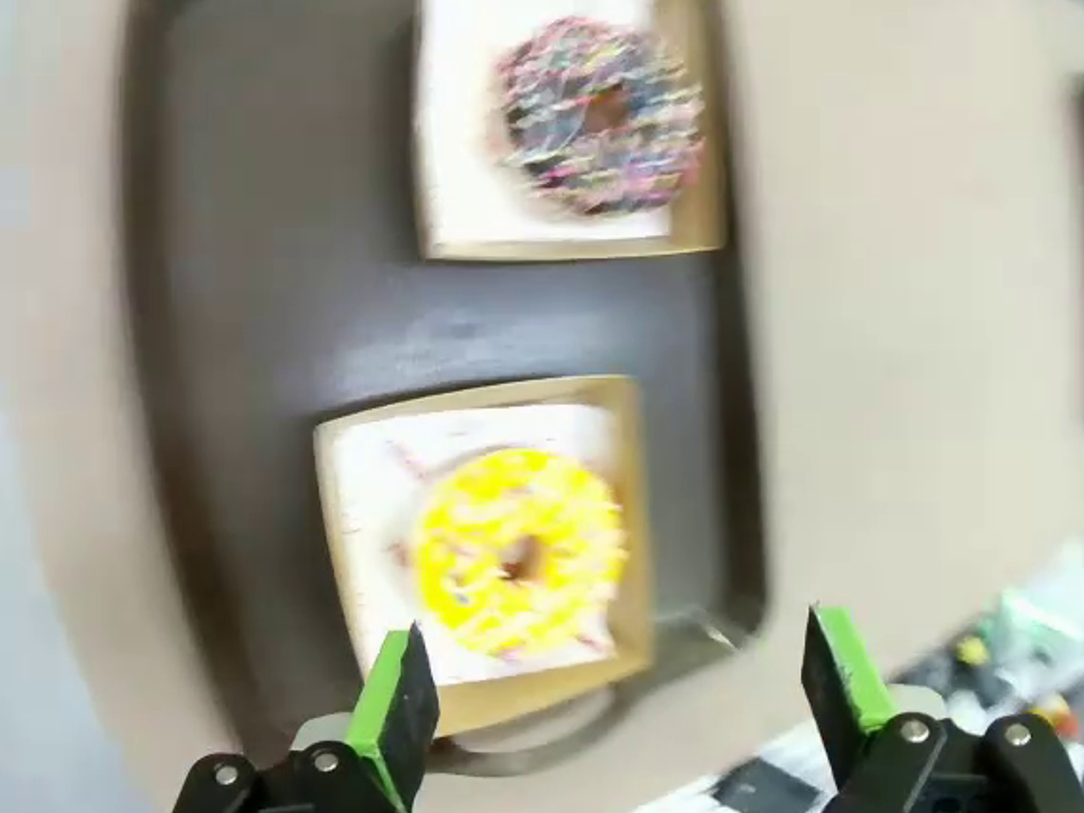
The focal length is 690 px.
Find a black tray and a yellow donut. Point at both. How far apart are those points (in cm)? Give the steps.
Black tray: pixel (289, 310), depth ~ 26.6 cm
Yellow donut: pixel (521, 532), depth ~ 28.6 cm
Gap across the image ~ 13.5 cm
Depth gap = 28.6 - 26.6 = 2.0 cm
Total distance = sqrt(gap across the image**2 + depth gap**2) = sqrt(13.5**2 + 2.0**2) = 13.6 cm
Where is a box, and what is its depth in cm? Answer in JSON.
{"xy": [469, 705], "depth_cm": 30.0}
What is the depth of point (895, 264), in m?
0.41
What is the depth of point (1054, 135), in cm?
49.9
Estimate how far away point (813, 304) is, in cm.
38.7
